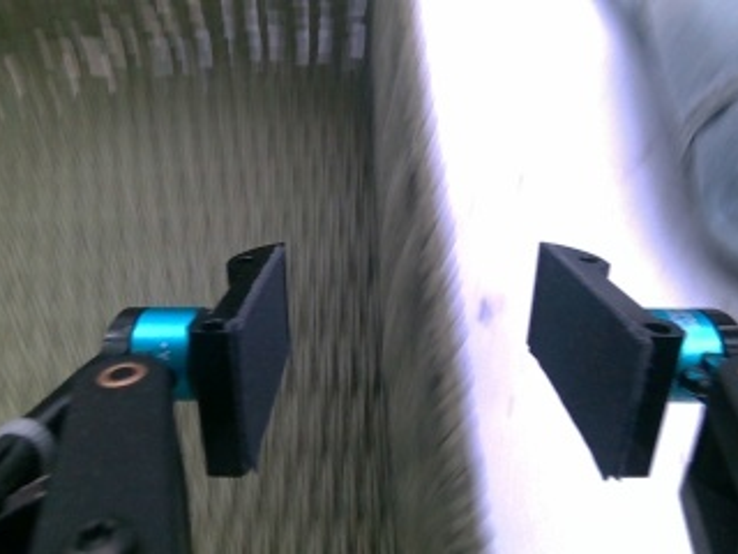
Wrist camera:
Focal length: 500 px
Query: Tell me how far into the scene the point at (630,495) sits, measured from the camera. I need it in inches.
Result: About 7.9 in.
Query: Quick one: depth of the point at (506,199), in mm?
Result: About 260 mm.
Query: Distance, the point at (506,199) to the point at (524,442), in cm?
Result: About 12.1 cm.
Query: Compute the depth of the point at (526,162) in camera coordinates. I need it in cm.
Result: About 27.1 cm.
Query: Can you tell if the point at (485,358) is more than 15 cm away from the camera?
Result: Yes.
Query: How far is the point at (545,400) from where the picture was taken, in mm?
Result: About 216 mm.
